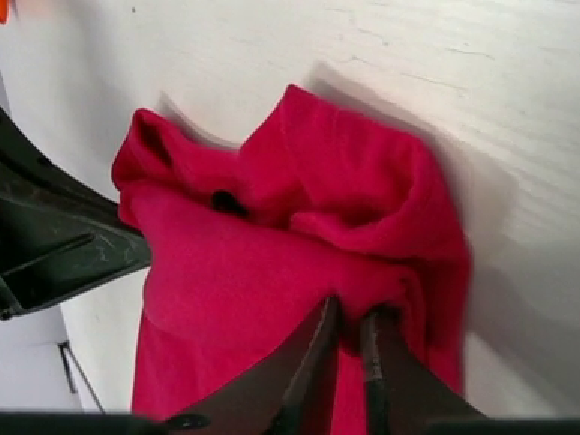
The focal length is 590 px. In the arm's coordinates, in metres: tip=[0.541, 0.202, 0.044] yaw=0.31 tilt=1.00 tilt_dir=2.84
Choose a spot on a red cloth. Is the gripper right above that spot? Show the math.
Red cloth: at (342, 192)
Where the gripper would land: (350, 311)
Gap right in the picture ~ -0.017 m
Gap up in the picture ~ 0.025 m
Picture right, in the arm's axes = (cos(yaw), sin(yaw)) = (cos(0.31), sin(0.31)) = (0.952, 0.305)
Picture up, in the arm's axes = (-sin(yaw), cos(yaw)) = (-0.305, 0.952)
Move = gap right * picture right + gap up * picture up = -0.017 * (0.952, 0.305) + 0.025 * (-0.305, 0.952) = (-0.024, 0.019) m
Target = tip + move = (0.541, 0.202) + (-0.024, 0.019) = (0.517, 0.221) m
Distance to move = sqrt((-0.024)**2 + 0.019**2) = 0.031 m
Lined up (within 0.02 m)? 0.031 >= 0.02, so no
